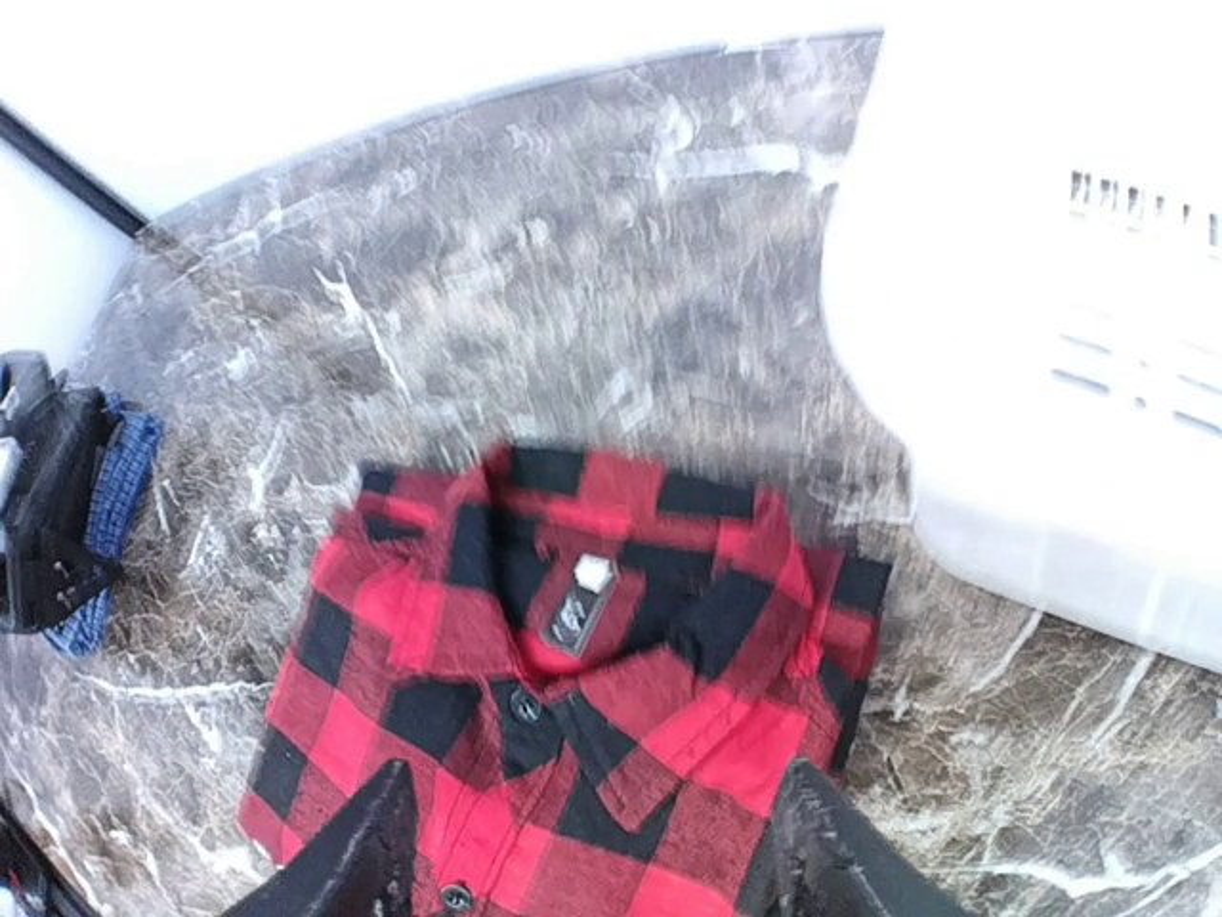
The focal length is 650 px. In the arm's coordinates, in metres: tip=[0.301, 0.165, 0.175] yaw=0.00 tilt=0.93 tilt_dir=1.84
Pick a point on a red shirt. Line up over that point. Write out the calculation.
Red shirt: at (600, 644)
Where the gripper would land: (729, 762)
Gap right in the picture ≈ -0.045 m
Gap up in the picture ≈ 0.045 m
Picture right, in the arm's axes = (cos(yaw), sin(yaw)) = (cos(0.00), sin(0.00)) = (1.000, 0.000)
Picture up, in the arm's axes = (-sin(yaw), cos(yaw)) = (0.000, 1.000)
Move = gap right · picture right + gap up · picture up = -0.045 · (1.000, 0.000) + 0.045 · (0.000, 1.000) = (-0.045, 0.045) m
New position = tip + move = (0.301, 0.165) + (-0.045, 0.045) = (0.256, 0.210) m
Length of the move = √((-0.045)² + 0.045²) = 0.064 m
Lined up before moving (within 0.02 m)? 0.064 ≥ 0.02, so no
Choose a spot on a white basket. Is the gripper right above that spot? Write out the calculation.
White basket: at (1024, 266)
Where the gripper would land: (729, 762)
Gap right in the picture ≈ 0.153 m
Gap up in the picture ≈ 0.182 m
Picture right, in the arm's axes = (cos(yaw), sin(yaw)) = (cos(0.00), sin(0.00)) = (1.000, 0.000)
Picture up, in the arm's axes = (-sin(yaw), cos(yaw)) = (0.000, 1.000)
Move = gap right · picture right + gap up · picture up = 0.153 · (1.000, 0.000) + 0.182 · (0.000, 1.000) = (0.153, 0.182) m
New position = tip + move = (0.301, 0.165) + (0.153, 0.182) = (0.454, 0.347) m
Length of the move = √(0.153² + 0.182²) = 0.238 m
Lined up (within 0.02 m)? 0.238 ≥ 0.02, so no
